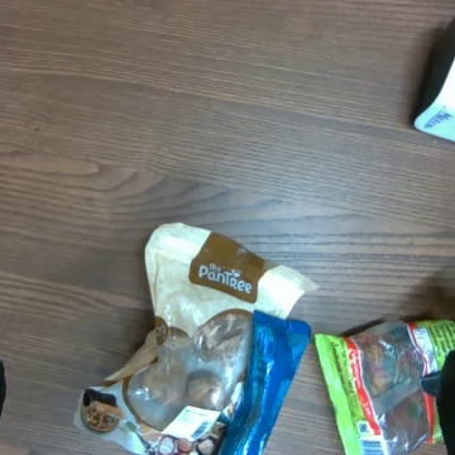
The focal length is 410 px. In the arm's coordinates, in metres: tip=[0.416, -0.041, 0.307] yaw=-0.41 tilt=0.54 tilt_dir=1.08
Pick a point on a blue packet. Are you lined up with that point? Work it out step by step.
Blue packet: pixel (282, 335)
Going straight down, the gripper lands at: (199, 293)
Offset right in the picture ≈ 0.078 m
Offset up in the picture ≈ -0.039 m
Picture right, in the arm's axes = (cos(yaw), sin(yaw)) = (cos(-0.41), sin(-0.41)) = (0.917, -0.399)
Picture up, in the arm's axes = (-sin(yaw), cos(yaw)) = (0.399, 0.917)
Move = offset right × picture right + offset up × picture up = 0.078 × (0.917, -0.399) + (-0.039) × (0.399, 0.917) = (0.056, -0.067) m
Goal = tip + move = (0.416, -0.041) + (0.056, -0.067) = (0.472, -0.108) m
Length of the move = √(0.056² + (-0.067)²) = 0.087 m
Lined up (within 0.02 m)? 0.087 ≥ 0.02, so no
